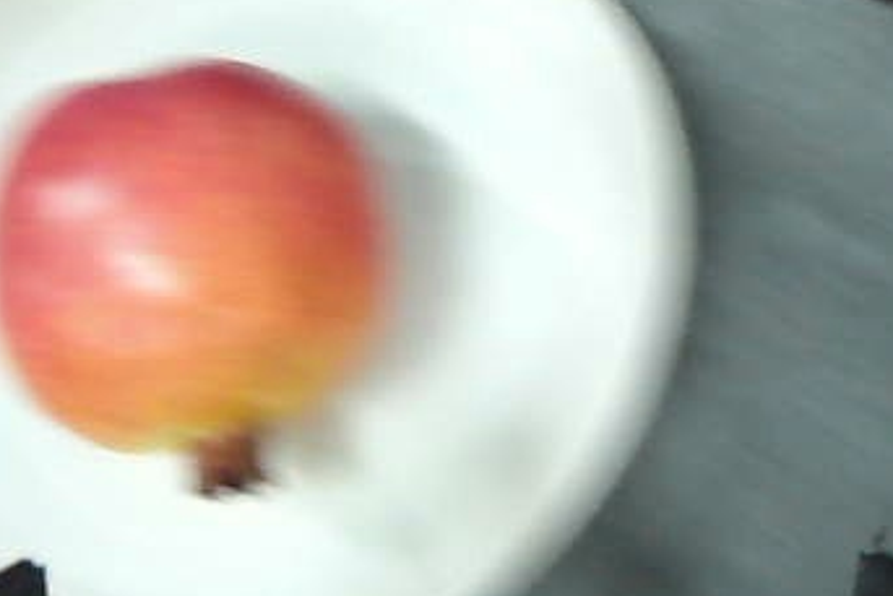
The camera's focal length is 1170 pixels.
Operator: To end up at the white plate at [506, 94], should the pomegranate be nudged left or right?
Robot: right
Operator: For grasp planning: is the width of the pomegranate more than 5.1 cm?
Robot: yes
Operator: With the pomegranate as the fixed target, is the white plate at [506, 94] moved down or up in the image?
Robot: down
